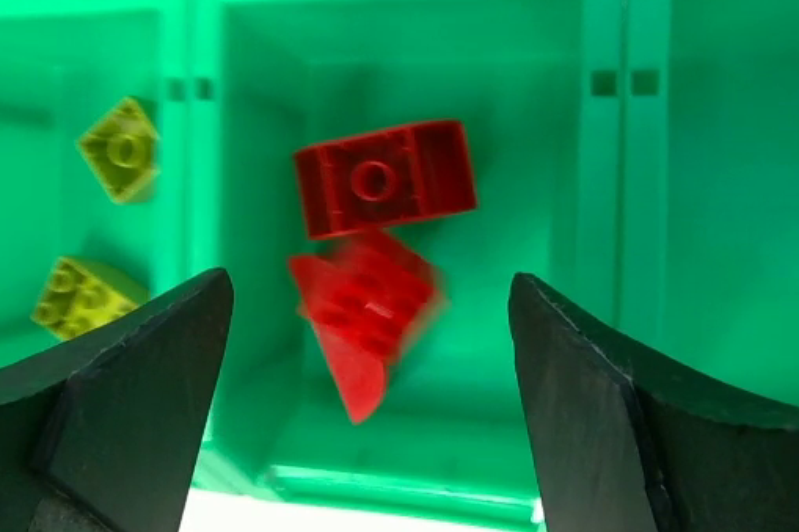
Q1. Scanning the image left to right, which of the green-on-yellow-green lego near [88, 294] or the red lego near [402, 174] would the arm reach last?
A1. The red lego

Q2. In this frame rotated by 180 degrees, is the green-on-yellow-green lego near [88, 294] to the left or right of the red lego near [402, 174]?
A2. Right

